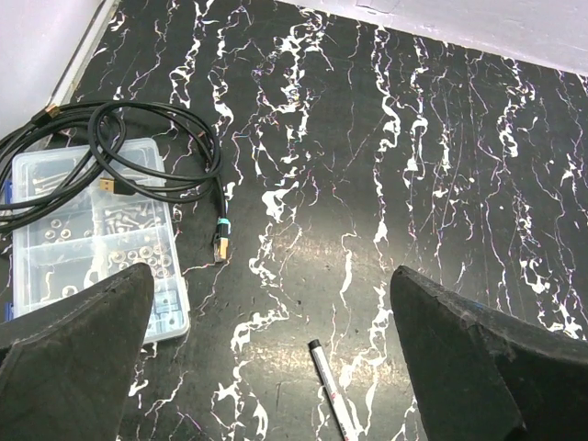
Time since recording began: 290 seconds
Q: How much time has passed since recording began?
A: 290 seconds have passed since recording began.
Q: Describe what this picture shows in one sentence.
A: Two dark gripper fingers reach over a black, white-veined marble-look surface holding a clear compartment box of small hardware, a coiled black cable and a marker pen.
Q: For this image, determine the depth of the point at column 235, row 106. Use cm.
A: 49.5 centimeters.
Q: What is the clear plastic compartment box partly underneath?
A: A coiled black cable
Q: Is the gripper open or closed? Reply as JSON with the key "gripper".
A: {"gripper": "open"}
